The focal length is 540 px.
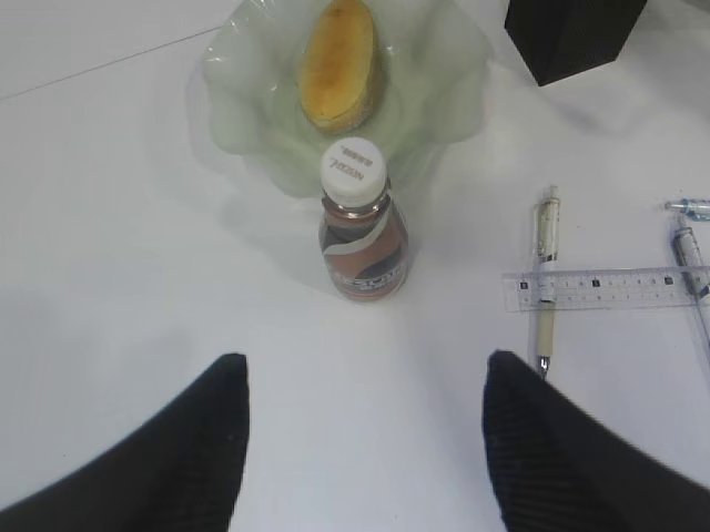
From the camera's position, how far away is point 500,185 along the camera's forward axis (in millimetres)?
434

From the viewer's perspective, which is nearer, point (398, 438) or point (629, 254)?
point (398, 438)

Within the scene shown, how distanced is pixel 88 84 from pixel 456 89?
328 millimetres

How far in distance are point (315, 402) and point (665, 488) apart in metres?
0.33

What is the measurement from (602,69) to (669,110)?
0.06 metres

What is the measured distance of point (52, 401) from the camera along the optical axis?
39.4 cm

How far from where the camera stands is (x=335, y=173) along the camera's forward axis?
253mm

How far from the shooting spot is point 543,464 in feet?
0.29

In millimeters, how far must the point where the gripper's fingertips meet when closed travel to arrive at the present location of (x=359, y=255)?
195

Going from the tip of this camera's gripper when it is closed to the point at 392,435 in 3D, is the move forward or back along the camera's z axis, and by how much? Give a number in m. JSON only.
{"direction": "forward", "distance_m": 0.250}

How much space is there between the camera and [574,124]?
1.477 feet

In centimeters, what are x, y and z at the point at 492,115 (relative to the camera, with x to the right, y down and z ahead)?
(11.4, -11.1, 45.9)

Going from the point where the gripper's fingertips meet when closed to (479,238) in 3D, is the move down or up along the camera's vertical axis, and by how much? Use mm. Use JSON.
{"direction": "up", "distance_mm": 39}

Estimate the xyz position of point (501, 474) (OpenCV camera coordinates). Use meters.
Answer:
(0.029, 0.044, 0.108)

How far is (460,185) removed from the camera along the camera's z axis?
43.6 cm

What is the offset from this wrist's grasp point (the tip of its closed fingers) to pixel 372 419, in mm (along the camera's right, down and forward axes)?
(9, 86, 254)

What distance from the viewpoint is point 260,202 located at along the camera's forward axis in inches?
17.40

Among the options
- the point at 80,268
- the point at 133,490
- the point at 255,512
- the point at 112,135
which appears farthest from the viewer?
the point at 112,135

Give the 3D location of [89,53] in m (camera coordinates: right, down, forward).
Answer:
(-0.247, -0.180, 0.510)

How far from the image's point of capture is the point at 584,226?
0.42 meters

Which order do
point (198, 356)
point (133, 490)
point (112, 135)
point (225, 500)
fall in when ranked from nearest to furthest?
point (133, 490)
point (225, 500)
point (198, 356)
point (112, 135)

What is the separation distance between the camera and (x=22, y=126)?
0.48 m

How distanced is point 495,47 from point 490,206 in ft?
0.51

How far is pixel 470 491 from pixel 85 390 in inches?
10.90

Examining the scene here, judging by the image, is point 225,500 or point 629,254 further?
point 629,254

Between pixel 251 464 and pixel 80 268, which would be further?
pixel 80 268

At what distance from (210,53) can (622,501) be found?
1.435 feet
